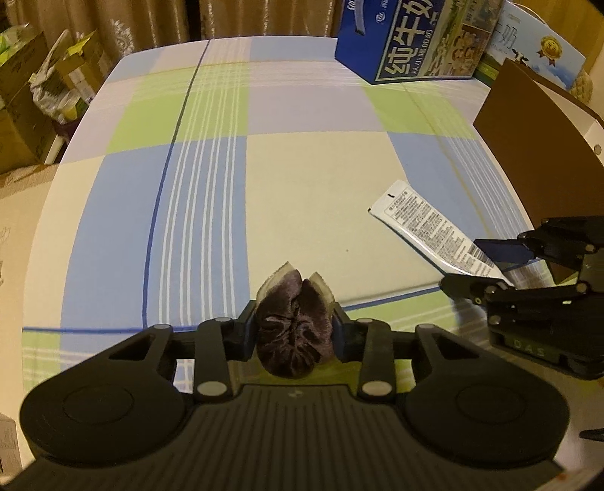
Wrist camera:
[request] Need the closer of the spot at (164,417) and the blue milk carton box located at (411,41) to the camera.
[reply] The spot at (164,417).
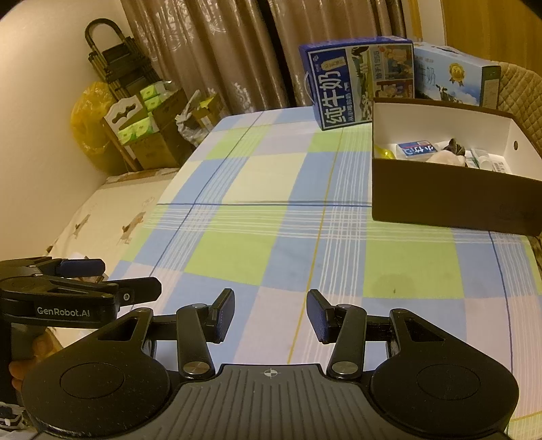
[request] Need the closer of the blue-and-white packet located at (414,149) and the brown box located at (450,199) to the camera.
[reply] The brown box.
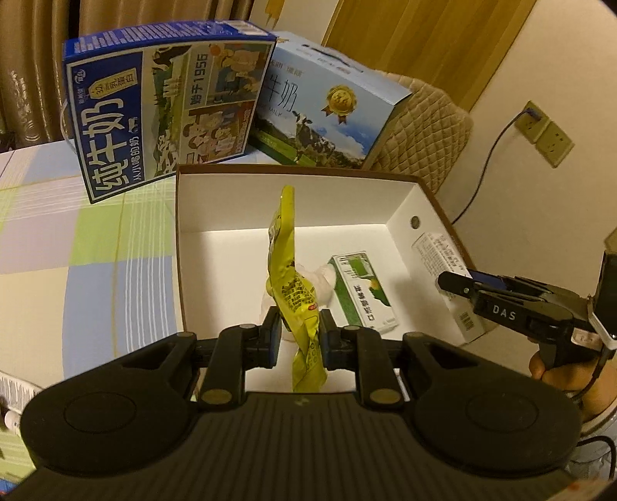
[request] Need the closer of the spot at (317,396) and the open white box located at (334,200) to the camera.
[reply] The spot at (317,396).
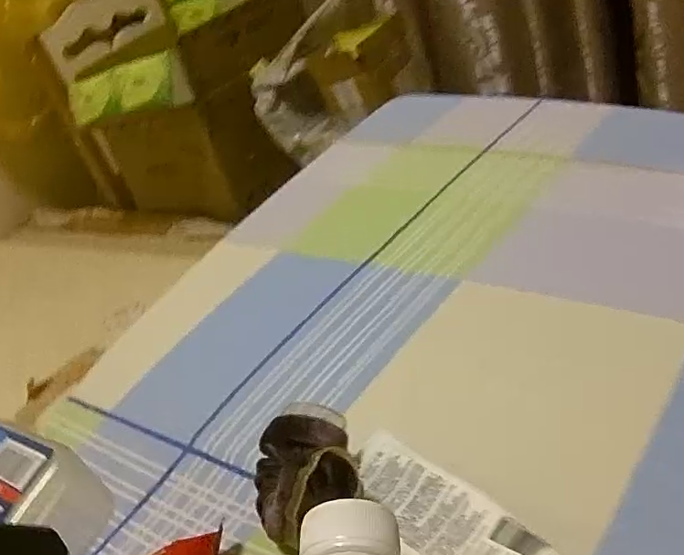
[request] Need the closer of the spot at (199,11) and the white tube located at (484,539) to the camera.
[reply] The white tube located at (484,539).
